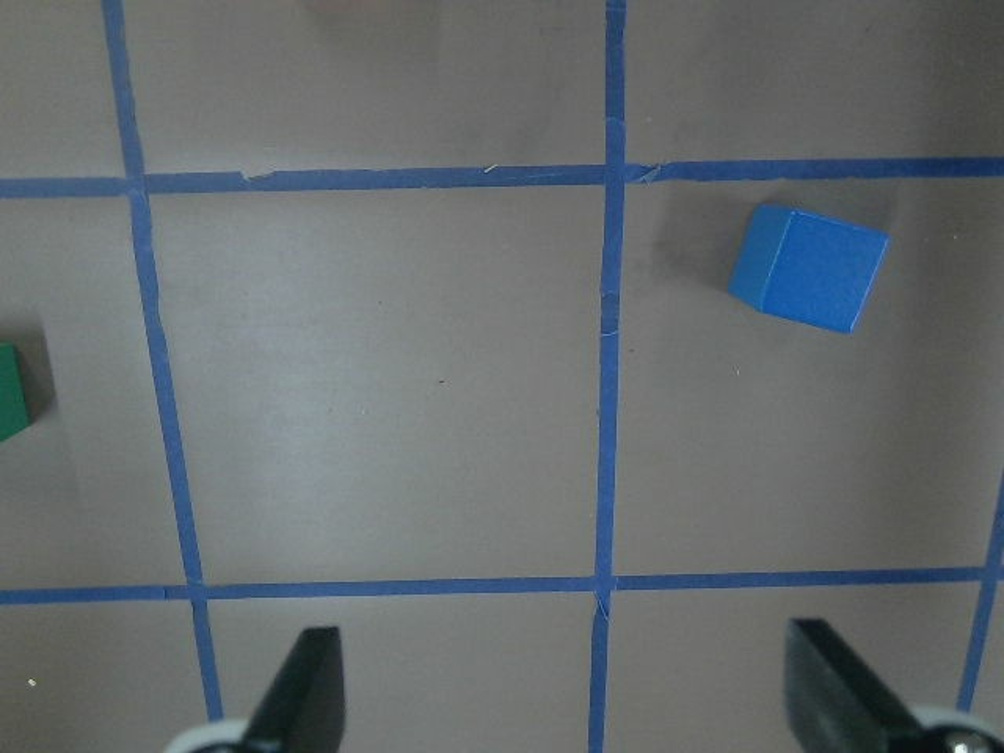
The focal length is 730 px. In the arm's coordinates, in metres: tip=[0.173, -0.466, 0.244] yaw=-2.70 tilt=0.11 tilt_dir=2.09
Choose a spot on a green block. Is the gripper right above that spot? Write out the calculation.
Green block: at (11, 396)
Where the gripper would land: (523, 382)
Gap right in the picture ≈ -0.277 m
Gap up in the picture ≈ 0.001 m
Picture right, in the arm's axes = (cos(yaw), sin(yaw)) = (cos(-2.70), sin(-2.70)) = (-0.904, -0.427)
Picture up, in the arm's axes = (-sin(yaw), cos(yaw)) = (0.427, -0.904)
Move = gap right × picture right + gap up × picture up = -0.277 × (-0.904, -0.427) + 0.001 × (0.427, -0.904) = (0.251, 0.117) m
Target = tip + move = (0.173, -0.466) + (0.251, 0.117) = (0.424, -0.349) m
Distance to move = √(0.251² + 0.117²) = 0.277 m
Lined up (within 0.02 m)? 0.277 ≥ 0.02, so no
